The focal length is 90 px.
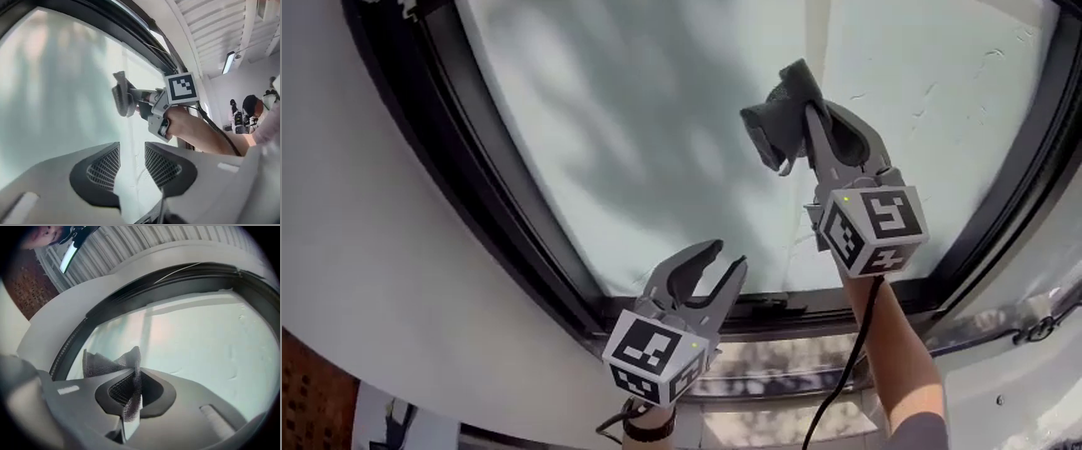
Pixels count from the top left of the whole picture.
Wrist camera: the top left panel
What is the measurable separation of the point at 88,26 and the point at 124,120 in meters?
0.376

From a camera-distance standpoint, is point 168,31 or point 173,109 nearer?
point 173,109

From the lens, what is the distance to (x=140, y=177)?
267mm

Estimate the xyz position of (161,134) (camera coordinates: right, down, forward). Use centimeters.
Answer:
(5.7, 5.8, 22.1)

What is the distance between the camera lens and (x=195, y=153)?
0.077 m

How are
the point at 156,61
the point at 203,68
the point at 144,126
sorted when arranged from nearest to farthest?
the point at 144,126, the point at 156,61, the point at 203,68

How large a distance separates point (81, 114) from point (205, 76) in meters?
4.229

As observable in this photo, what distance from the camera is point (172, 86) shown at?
177mm

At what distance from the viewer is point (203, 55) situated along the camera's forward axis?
71.23 inches

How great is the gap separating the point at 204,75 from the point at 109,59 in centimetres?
407.7

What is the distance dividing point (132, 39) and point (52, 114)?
0.414 metres

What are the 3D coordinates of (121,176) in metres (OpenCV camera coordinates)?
(-0.046, 0.187, 0.217)

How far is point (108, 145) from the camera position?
3.97 inches

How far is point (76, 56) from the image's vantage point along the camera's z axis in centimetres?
16.4

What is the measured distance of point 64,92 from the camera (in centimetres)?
14.3

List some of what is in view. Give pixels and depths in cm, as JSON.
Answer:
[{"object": "cloth", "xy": [121, 94], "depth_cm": 23.4}]

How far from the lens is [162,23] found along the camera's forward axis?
33.17 inches

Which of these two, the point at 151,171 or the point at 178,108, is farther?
the point at 178,108
